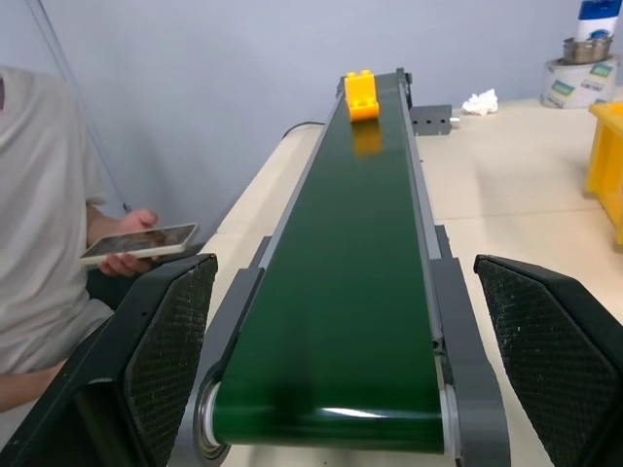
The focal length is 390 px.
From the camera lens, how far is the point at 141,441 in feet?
0.202

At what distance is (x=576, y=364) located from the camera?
64 millimetres

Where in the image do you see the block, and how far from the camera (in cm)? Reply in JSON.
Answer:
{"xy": [362, 94], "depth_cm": 42.3}

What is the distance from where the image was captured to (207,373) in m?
0.141

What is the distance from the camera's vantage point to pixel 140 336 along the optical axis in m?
0.063

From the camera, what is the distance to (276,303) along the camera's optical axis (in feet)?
0.569

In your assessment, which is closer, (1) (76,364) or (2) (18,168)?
(1) (76,364)

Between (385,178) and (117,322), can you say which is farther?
(385,178)

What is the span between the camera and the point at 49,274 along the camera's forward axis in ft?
2.303

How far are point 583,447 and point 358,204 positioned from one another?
19.0 cm

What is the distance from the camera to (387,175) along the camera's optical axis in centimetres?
27.8

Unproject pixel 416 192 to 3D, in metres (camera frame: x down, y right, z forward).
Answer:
(-0.027, 0.066, 0.247)

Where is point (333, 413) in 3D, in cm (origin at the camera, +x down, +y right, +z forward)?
(5.8, 0.7, 12.4)

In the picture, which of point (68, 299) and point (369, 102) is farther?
point (68, 299)

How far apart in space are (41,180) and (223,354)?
0.727m

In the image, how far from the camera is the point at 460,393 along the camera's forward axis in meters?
0.115

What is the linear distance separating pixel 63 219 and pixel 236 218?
44.2cm

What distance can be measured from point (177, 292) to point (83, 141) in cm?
85.9
